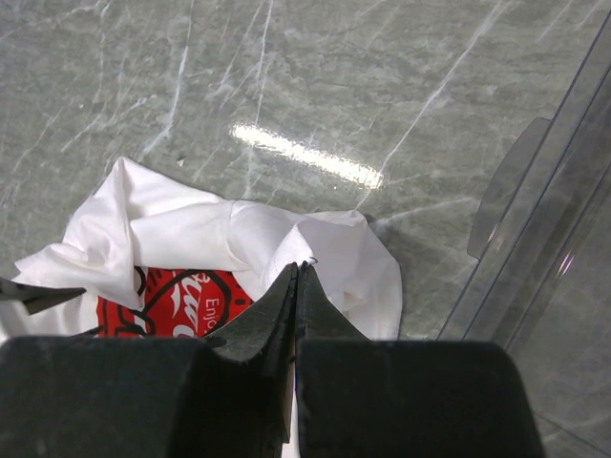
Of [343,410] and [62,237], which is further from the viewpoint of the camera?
[62,237]

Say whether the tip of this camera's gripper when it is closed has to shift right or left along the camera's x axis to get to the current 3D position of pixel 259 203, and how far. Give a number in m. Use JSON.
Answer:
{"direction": "left", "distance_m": 0.047}

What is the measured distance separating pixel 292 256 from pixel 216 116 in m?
0.284

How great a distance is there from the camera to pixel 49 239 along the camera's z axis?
0.498 meters

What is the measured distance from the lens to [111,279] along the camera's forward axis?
43.7 centimetres

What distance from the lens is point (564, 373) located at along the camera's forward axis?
0.954 ft

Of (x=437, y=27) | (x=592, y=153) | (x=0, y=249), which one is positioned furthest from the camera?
(x=0, y=249)

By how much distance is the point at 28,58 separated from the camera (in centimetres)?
50.6

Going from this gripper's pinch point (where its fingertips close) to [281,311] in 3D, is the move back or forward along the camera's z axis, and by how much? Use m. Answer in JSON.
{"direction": "back", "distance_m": 0.054}

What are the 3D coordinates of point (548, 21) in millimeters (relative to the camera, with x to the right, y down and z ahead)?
(184, -161, 290)

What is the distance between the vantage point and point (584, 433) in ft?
0.942

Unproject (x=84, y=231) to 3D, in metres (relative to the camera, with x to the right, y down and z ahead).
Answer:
(-0.261, 0.005, 0.425)

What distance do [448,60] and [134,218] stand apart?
0.365 m

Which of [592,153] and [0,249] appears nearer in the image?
[592,153]

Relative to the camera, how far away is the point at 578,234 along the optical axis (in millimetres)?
286

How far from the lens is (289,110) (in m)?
0.369

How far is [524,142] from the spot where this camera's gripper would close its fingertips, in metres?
0.162

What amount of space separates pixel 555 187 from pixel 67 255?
1.685ft

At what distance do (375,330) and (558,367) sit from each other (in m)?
0.144

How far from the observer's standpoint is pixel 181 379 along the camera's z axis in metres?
0.032

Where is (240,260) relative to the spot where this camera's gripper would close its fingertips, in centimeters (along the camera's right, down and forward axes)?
(-6.5, 1.4, 21.4)

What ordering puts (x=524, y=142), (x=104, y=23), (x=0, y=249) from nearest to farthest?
(x=524, y=142), (x=104, y=23), (x=0, y=249)

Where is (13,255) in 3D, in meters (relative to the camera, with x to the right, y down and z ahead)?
(-0.424, 0.040, 0.526)

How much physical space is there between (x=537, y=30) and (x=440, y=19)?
75 mm

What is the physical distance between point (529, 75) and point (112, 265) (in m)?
0.459

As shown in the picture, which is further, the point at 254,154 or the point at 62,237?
the point at 62,237

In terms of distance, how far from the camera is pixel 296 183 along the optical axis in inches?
14.51
